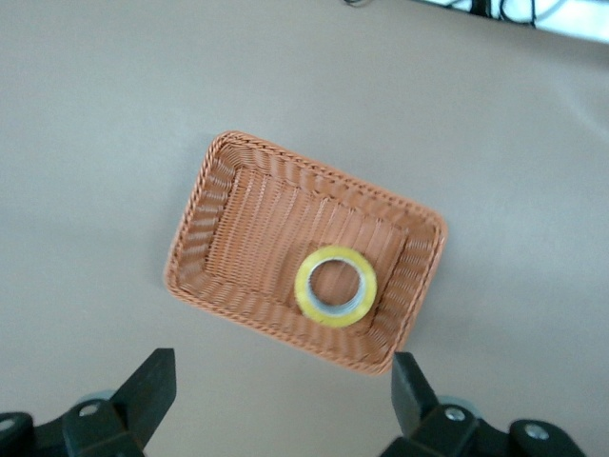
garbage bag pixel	Not found.
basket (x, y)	[214, 252]
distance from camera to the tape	569 millimetres.
